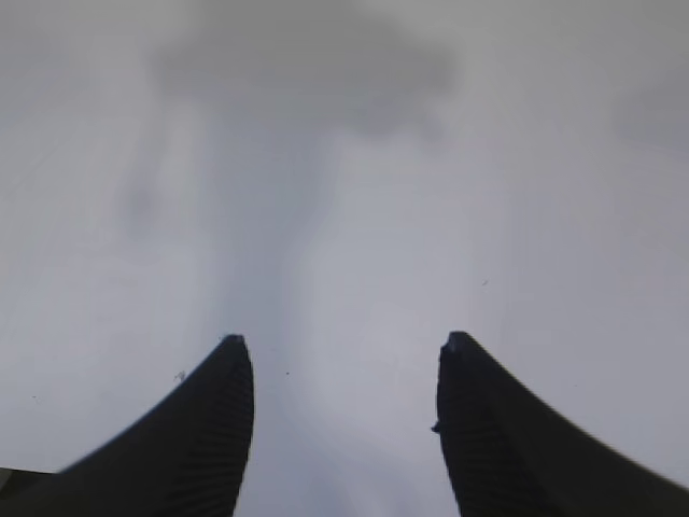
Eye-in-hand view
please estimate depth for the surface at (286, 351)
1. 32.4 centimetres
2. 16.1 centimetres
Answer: 1
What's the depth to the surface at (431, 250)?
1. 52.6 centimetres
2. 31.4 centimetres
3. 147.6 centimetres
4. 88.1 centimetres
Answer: 2
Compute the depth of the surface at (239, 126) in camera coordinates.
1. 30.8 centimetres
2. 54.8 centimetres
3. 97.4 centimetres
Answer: 1
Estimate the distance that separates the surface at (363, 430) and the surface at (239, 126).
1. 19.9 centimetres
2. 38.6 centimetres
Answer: 1
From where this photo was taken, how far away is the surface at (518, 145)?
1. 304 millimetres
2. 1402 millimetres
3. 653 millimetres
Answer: 1
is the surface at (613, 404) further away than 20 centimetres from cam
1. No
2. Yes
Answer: 2
